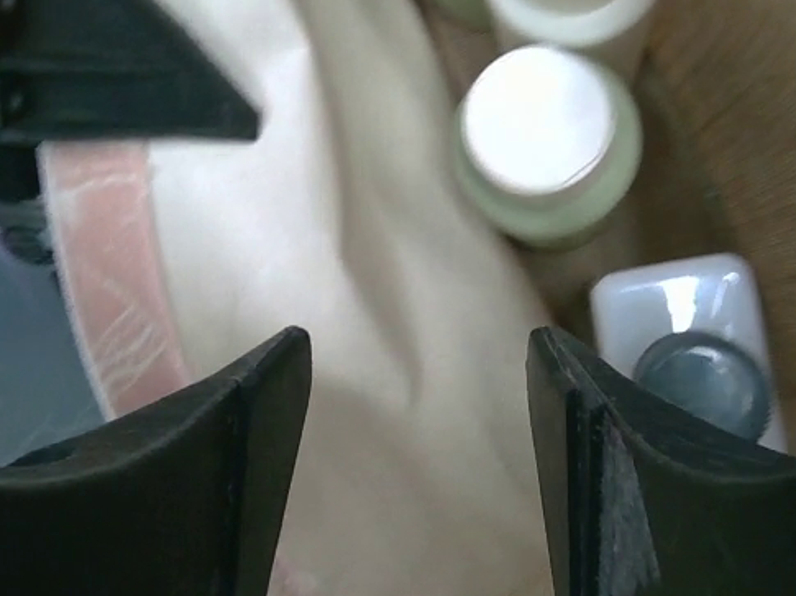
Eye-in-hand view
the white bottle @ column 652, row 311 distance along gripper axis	1.1in.
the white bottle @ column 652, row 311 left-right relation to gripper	Right.
